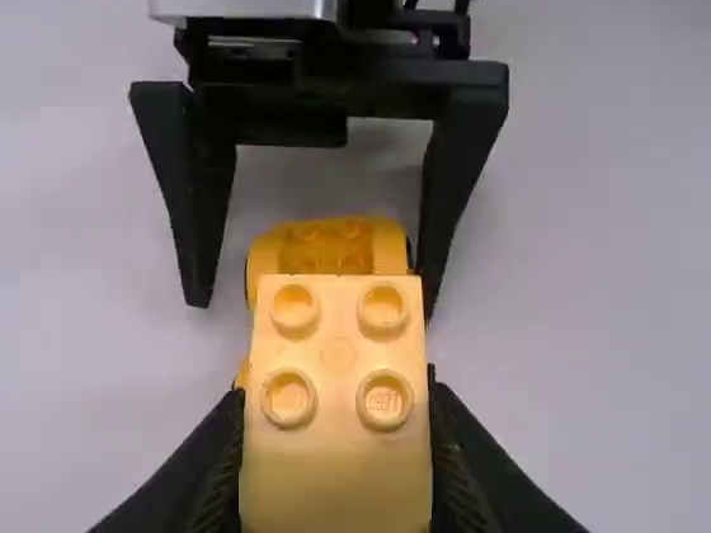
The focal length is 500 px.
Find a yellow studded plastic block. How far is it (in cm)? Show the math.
Pixel: (338, 460)
Edge pixels: (246, 404), (427, 404)
Span in pixels = 427 − 246 = 181 px
Real span ≈ 3.0 cm
Distance = focal length × real span ÷ span in pixels = 500 × 3.0 ÷ 181 = 8.3 cm
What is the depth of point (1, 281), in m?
0.218
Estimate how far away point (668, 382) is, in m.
0.164
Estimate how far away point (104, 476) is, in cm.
16.7
